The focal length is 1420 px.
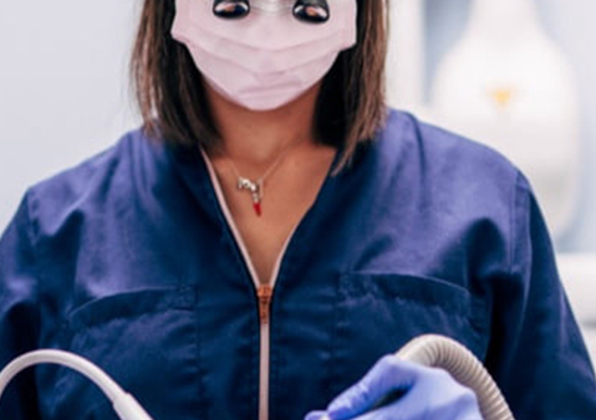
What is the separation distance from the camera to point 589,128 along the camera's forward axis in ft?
7.21

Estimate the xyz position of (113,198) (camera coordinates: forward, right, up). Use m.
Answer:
(1.46, -0.19, 0.01)

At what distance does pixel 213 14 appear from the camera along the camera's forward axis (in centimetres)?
136

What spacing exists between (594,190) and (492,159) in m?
0.78

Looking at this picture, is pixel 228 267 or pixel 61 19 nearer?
pixel 228 267

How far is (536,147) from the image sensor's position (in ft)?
6.85

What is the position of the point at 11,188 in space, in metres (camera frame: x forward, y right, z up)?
(2.27, -0.46, 0.04)

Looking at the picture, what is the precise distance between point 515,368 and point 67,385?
0.44 meters

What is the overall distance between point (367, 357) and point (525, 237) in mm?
207

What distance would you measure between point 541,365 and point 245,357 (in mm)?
290

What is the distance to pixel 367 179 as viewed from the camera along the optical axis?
4.66 feet

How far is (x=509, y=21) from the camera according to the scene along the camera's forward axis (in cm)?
212

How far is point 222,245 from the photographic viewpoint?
1387 mm

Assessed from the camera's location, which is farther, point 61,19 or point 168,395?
point 61,19

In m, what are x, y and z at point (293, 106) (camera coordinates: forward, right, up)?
(1.47, -0.01, 0.11)

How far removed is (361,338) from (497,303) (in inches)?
6.0

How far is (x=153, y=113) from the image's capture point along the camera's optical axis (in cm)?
149

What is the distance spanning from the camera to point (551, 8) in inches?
86.9

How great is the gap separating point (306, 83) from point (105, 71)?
920 mm

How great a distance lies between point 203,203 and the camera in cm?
141

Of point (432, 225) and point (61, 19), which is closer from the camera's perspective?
point (432, 225)
